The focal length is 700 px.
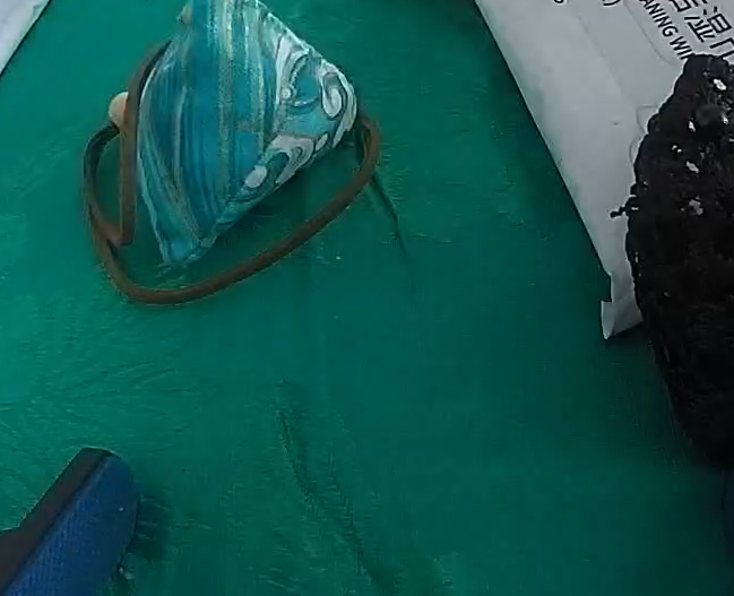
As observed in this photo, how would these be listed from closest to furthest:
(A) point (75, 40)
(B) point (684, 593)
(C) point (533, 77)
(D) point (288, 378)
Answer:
(B) point (684, 593), (D) point (288, 378), (C) point (533, 77), (A) point (75, 40)

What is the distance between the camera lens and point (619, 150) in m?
0.131

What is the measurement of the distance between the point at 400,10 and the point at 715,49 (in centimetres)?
9.1

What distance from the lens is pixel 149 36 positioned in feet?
0.618

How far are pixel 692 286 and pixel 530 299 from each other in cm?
4.3

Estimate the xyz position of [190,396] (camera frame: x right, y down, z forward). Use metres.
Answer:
(-0.033, 0.018, 0.126)

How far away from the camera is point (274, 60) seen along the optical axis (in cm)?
12.9

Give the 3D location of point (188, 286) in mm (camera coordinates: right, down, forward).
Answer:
(-36, -2, 137)

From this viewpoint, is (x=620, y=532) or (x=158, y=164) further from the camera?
(x=158, y=164)

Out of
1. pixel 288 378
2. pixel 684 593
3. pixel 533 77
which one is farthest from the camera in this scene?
pixel 533 77

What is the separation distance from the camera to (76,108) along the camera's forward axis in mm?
175

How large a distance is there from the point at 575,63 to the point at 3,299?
136mm

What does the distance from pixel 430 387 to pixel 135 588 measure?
6.3 centimetres

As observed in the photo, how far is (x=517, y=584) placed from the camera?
0.103m

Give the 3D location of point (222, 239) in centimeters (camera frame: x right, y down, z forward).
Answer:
(-3.0, -1.2, 14.4)

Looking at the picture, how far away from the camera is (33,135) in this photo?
17.1 centimetres

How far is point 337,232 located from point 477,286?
31mm

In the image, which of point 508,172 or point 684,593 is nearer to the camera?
point 684,593

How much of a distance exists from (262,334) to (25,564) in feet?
0.212

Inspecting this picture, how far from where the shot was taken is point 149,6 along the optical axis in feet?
0.648

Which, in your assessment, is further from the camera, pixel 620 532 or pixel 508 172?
pixel 508 172

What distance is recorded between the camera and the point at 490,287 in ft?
0.438

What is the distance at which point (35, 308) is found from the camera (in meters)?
0.140
